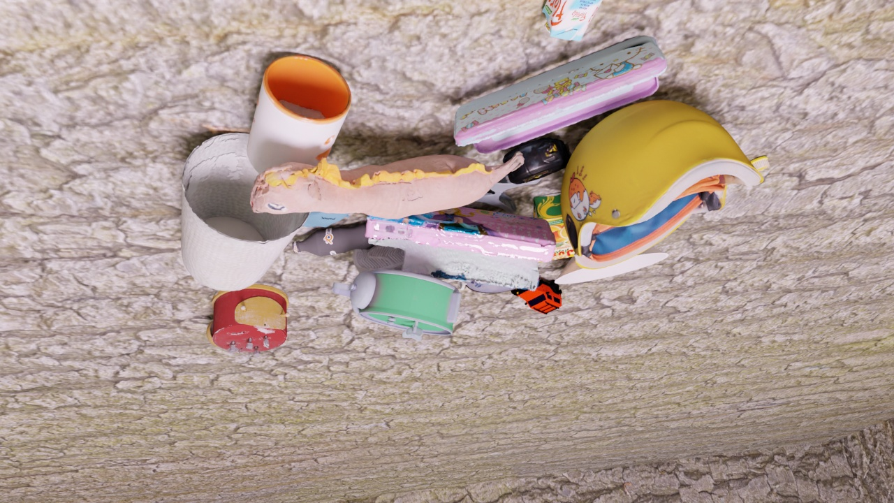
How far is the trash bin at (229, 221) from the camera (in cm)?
72.8
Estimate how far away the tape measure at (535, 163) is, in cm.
75.6
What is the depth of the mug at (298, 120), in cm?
63.2
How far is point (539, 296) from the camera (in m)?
1.059
